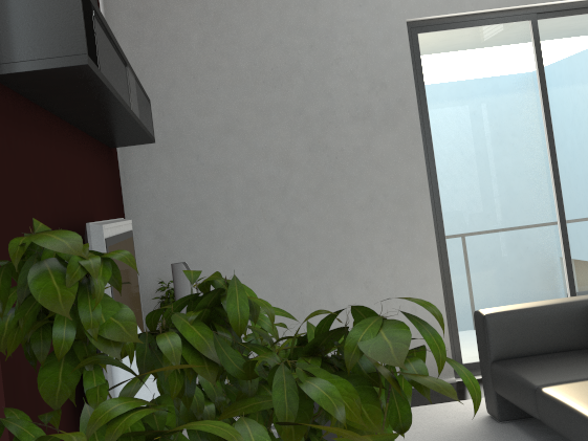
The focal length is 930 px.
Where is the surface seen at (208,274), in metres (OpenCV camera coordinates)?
(-0.63, 0.40, 6.81)

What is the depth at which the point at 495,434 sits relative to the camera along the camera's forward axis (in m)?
5.48

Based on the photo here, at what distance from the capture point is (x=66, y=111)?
391cm

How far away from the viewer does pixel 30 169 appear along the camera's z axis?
3.29m

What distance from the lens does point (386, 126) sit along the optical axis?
6.92 meters

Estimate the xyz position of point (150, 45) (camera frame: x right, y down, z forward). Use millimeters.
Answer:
(-1060, -1291, 6749)

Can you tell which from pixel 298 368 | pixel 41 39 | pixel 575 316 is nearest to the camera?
pixel 298 368

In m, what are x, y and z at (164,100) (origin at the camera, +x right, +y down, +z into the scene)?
(-0.96, -0.89, 6.77)

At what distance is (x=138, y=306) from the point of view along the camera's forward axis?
4800 mm

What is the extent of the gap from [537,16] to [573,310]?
2549mm

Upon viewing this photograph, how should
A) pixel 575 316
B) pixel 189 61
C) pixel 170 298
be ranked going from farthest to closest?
pixel 189 61
pixel 170 298
pixel 575 316

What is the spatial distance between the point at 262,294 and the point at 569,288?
7.60ft

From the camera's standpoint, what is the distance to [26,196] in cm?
315

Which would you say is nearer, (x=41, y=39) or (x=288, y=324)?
(x=41, y=39)

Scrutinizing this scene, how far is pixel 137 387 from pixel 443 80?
6198 mm

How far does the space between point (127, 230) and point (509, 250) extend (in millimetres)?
3464

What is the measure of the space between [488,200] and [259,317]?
20.5ft

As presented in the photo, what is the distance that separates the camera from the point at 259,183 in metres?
6.84

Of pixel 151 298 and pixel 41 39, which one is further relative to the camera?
pixel 151 298

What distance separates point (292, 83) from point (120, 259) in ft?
19.7

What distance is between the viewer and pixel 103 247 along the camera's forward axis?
3627 millimetres

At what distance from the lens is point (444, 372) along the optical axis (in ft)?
22.9

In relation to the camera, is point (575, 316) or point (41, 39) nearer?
point (41, 39)
